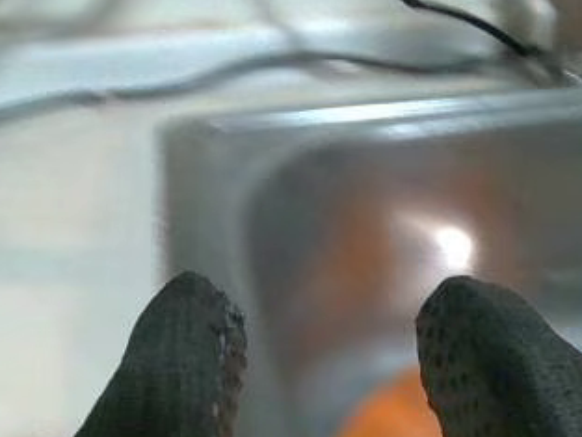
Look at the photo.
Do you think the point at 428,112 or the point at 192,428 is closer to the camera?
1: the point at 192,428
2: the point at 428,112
1: the point at 192,428
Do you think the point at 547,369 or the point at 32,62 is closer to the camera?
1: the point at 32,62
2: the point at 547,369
2: the point at 547,369
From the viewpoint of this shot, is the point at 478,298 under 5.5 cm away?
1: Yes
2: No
2: No
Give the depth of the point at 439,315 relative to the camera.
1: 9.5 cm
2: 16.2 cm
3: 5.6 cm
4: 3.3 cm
1: 9.5 cm
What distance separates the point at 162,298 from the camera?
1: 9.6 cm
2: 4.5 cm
1: 9.6 cm
